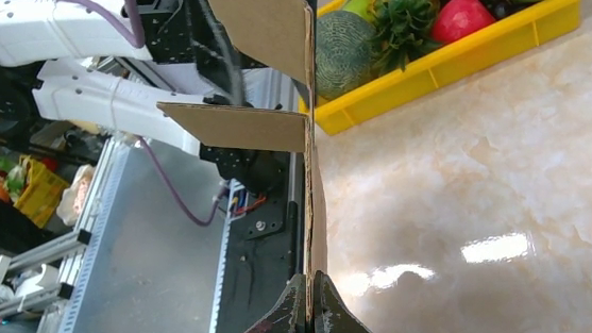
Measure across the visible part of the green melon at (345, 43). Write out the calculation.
Physical size ≈ 10.6 cm
Endpoints: (345, 11), (345, 93)
Size in pixels = 93 − 11 = 82 px
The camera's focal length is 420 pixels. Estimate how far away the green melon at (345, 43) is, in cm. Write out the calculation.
Distance = focal length × physical size ÷ size in pixels = 420 × 10.6 ÷ 82 = 54.3 cm
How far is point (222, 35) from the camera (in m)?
0.266
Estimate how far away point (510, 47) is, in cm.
50.0
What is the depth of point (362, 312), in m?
0.465
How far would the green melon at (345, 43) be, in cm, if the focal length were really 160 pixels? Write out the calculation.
Distance = focal length × physical size ÷ size in pixels = 160 × 10.6 ÷ 82 = 20.7 cm
